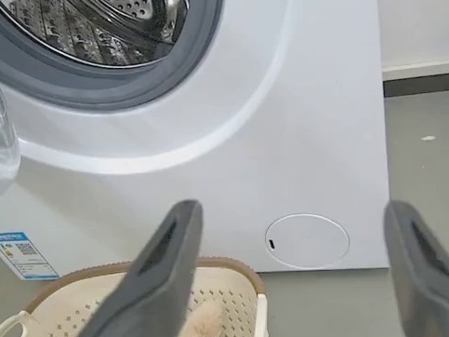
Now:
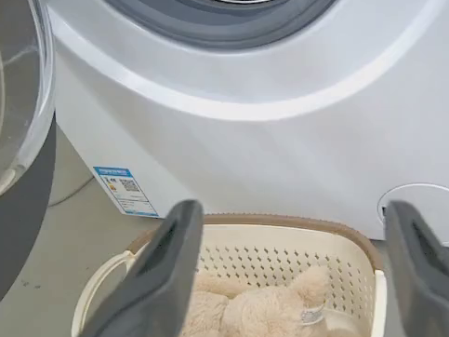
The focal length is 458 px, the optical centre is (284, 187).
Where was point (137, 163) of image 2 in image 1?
[35, 224]
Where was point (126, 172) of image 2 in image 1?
[22, 236]
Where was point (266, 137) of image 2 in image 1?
[154, 187]
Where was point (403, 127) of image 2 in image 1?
[272, 166]
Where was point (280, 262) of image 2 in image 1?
hidden
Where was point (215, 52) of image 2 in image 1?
[97, 114]
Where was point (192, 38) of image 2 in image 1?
[74, 103]
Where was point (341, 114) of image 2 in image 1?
[218, 160]
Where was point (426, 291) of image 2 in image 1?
on the gripper
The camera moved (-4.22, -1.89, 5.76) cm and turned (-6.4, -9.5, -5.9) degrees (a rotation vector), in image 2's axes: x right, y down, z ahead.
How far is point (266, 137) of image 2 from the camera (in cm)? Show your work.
Same point in image 1: (154, 187)
Lens distortion: small
With the camera's turn undone = (154, 187) rotated by (6.4, 9.5, 5.9) degrees = (236, 127)
Disparity in x = 236 - 266 = -30 px
Pixels from centre = 236 - 284 = -48 px
Depth = (focal length * move right - pixels from centre * move ahead) / disparity = (458 * (-4.22) - (-48) * 5.76) / (-30) = (-1932.76 - (-276.48)) / (-30) = -1656.28 / (-30) = 55.2 cm
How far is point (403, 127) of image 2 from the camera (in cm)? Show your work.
Same point in image 1: (272, 166)
Lens distortion: small
With the camera's turn undone = (272, 166) rotated by (6.4, 9.5, 5.9) degrees = (354, 117)
Disparity in x = 354 - 403 = -49 px
Pixels from centre = 354 - 284 = 70 px
Depth = (focal length * move right - pixels from centre * move ahead) / disparity = (458 * (-4.22) - 70 * 5.76) / (-49) = (-1932.76 - 403.2) / (-49) = -2335.96 / (-49) = 47.7 cm
